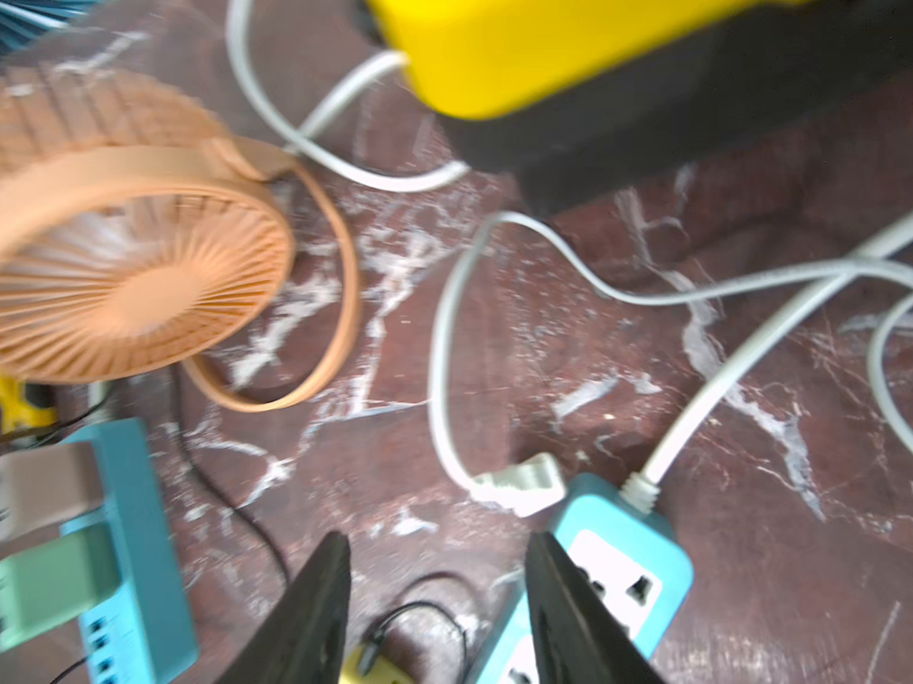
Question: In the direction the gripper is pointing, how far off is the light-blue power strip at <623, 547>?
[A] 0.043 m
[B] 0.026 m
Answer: [A]

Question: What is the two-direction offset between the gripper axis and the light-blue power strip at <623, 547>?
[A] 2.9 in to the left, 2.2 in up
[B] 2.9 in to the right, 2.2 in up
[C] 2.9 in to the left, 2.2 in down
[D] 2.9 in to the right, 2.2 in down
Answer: [D]

